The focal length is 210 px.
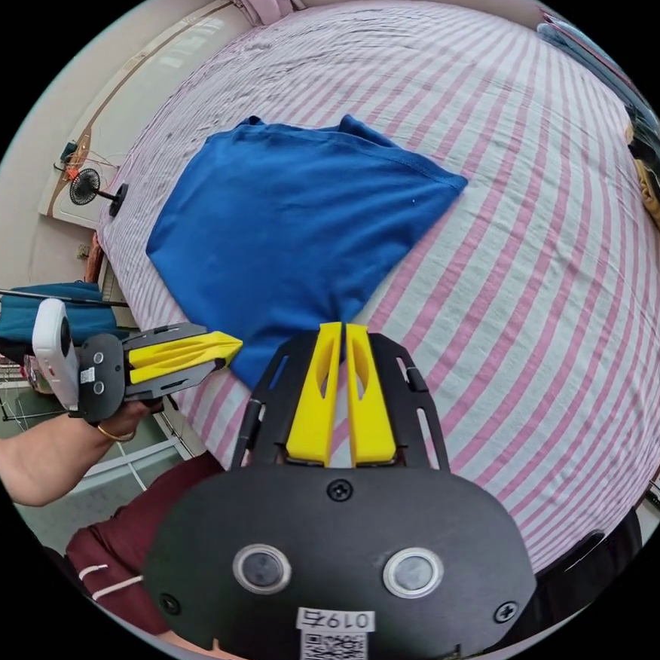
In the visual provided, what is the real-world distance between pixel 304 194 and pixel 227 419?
28.2 cm

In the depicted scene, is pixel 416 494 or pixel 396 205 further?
pixel 396 205

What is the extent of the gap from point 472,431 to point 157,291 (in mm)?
513

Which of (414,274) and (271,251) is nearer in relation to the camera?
(414,274)

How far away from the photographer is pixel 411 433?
62mm

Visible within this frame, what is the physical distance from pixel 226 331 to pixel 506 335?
28.8 cm

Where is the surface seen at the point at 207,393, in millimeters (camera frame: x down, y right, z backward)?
(85, -165, -250)

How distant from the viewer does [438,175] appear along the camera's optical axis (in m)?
0.148

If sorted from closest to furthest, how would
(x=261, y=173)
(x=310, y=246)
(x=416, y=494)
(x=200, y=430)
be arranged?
(x=416, y=494)
(x=310, y=246)
(x=261, y=173)
(x=200, y=430)

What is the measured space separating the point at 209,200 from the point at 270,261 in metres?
0.190

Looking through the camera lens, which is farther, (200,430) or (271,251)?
(200,430)

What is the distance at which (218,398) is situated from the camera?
0.243m

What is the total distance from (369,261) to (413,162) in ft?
0.361

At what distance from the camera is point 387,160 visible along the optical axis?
0.535 ft

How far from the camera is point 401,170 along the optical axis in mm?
159

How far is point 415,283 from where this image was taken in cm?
16.7

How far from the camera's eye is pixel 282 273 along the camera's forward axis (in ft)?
0.686

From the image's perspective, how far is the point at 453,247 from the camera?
0.153 meters

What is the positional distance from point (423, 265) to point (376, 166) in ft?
0.373

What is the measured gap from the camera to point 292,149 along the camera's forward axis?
20.8 centimetres

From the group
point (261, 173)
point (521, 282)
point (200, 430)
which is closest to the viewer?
point (521, 282)

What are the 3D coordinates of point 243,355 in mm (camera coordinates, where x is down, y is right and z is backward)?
(28, -97, -225)

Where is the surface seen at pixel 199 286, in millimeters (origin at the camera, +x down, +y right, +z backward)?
(-60, -184, -260)
